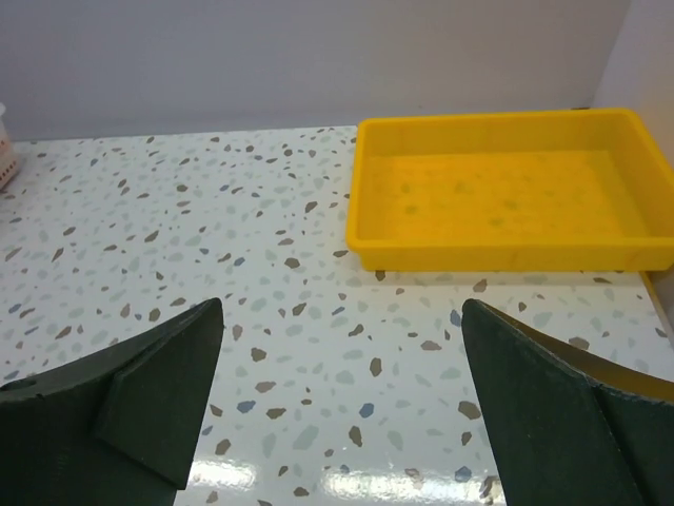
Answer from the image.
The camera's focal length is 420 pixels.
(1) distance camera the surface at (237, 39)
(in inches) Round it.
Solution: 25
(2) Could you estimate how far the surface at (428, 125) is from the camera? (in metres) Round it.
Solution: 0.59
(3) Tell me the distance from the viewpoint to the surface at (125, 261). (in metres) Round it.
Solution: 0.56
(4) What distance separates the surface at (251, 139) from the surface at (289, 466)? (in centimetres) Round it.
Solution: 53
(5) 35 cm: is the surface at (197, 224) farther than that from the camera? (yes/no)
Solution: yes
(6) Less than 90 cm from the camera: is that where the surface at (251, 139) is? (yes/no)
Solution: yes
